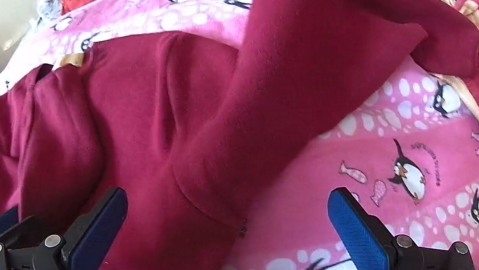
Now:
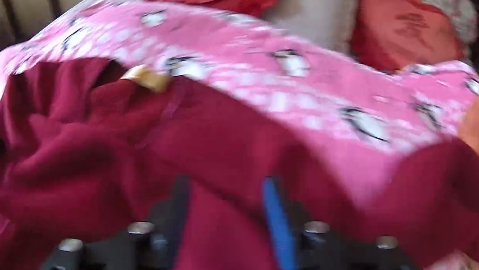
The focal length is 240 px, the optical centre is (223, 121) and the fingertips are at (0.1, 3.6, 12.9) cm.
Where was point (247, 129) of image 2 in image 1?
[146, 47]
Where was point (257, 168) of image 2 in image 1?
[159, 66]
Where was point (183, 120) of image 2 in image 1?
[100, 69]
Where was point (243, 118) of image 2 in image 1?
[141, 42]
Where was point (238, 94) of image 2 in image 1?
[137, 33]
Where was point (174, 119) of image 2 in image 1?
[94, 72]
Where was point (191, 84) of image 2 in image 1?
[98, 44]
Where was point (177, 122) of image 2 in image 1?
[96, 72]
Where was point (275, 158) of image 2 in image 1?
[170, 52]
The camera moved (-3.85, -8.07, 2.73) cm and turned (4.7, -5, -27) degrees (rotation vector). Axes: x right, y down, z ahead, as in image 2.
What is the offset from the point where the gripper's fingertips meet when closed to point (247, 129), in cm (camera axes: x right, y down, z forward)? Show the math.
Match in image 1: (146, 47)
Lens distortion: too large to triangulate
Estimated depth: about 19.3 cm
Right of the camera = (x - centre x) * depth / focal length = (247 - 223) * 19.3 / 240 = 1.9 cm
Down from the camera = (y - centre y) * depth / focal length = (129 - 121) * 19.3 / 240 = 0.6 cm
Offset = (right, down, depth) - fingertips = (1.9, 0.6, 19.3) - (0.1, 3.6, 12.9) = (1.8, -3.0, 6.4) cm
Between the fingers? no
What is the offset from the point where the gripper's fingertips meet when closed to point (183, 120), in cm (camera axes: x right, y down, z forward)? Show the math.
Match in image 1: (100, 69)
Lens distortion: too large to triangulate
Estimated depth: about 20.2 cm
Right of the camera = (x - centre x) * depth / focal length = (183 - 223) * 20.2 / 240 = -3.4 cm
Down from the camera = (y - centre y) * depth / focal length = (120 - 121) * 20.2 / 240 = -0.1 cm
Offset = (right, down, depth) - fingertips = (-3.4, -0.1, 20.2) - (0.1, 3.6, 12.9) = (-3.5, -3.7, 7.3) cm
Between the fingers? no
